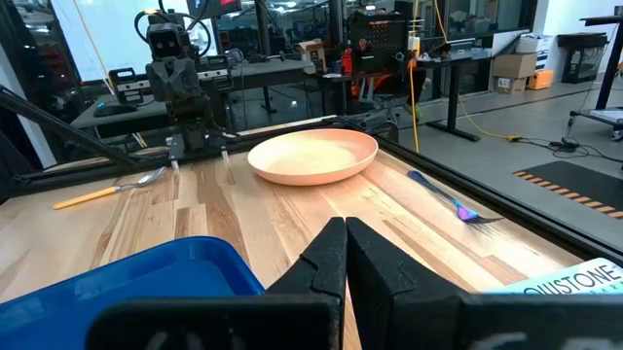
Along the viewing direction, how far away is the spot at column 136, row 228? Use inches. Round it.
18 inches
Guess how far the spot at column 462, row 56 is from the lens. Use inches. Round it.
109 inches
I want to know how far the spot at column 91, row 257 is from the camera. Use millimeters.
408 millimeters
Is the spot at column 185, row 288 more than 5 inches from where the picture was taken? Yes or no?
Yes
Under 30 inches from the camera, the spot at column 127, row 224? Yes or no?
Yes
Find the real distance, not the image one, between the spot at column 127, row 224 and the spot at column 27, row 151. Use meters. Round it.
3.01 meters
